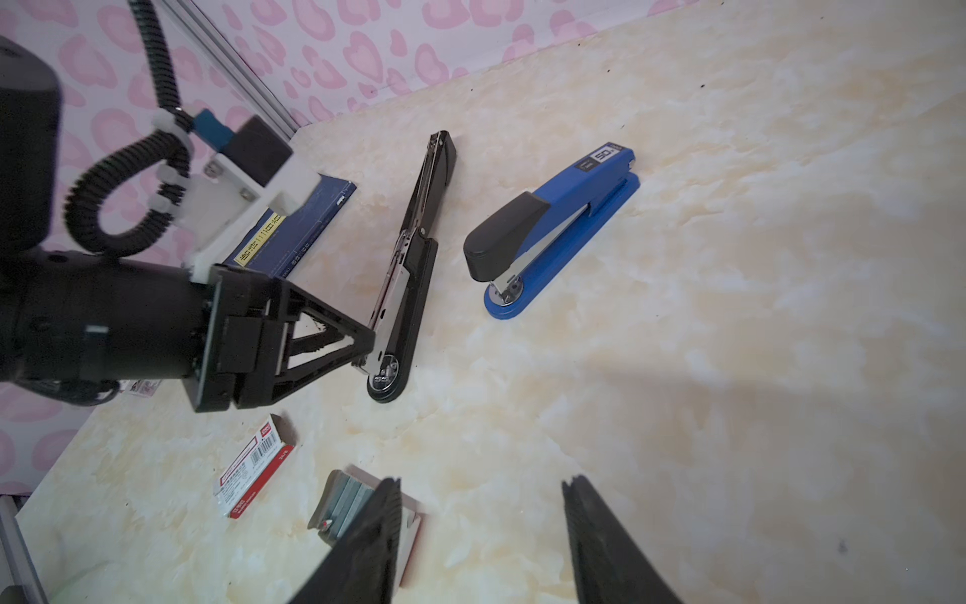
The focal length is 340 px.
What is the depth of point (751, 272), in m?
0.204
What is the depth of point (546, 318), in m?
0.248
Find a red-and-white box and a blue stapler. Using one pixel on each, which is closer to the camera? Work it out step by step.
Red-and-white box: at (239, 483), depth ≈ 28.1 cm
Blue stapler: at (528, 240), depth ≈ 23.1 cm
Compare the depths: 23.1 < 28.1
Closer: blue stapler
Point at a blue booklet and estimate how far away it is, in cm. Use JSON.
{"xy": [279, 237], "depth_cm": 47.2}
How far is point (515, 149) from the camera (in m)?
0.361
